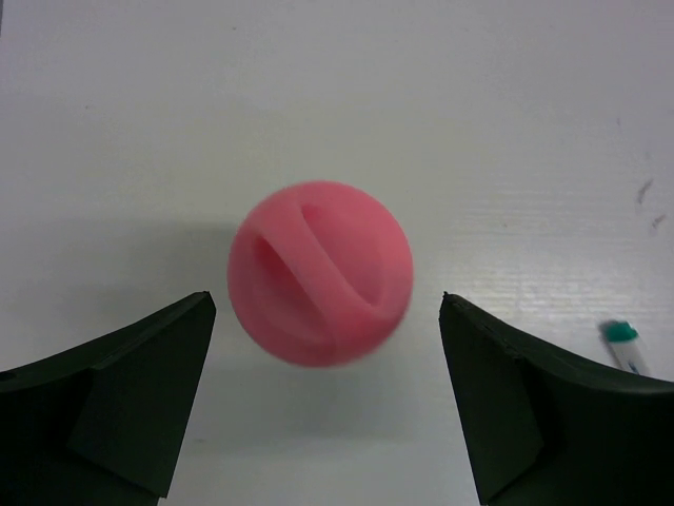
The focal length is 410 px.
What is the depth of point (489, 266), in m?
0.207
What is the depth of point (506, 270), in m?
0.207
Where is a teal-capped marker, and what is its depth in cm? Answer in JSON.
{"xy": [621, 336], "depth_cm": 19.9}
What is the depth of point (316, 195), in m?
0.085
